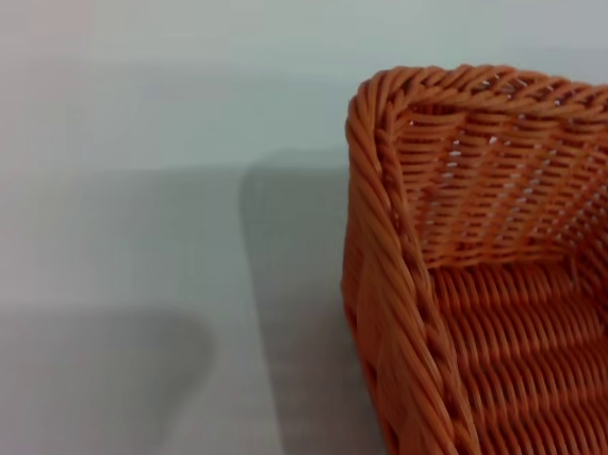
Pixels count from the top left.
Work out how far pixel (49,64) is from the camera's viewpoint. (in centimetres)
30.0
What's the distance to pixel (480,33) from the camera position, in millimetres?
419
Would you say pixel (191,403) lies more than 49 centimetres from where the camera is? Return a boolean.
False
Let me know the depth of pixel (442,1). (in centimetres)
42.4
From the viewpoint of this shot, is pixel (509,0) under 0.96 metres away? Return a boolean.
True
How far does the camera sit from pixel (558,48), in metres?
0.441
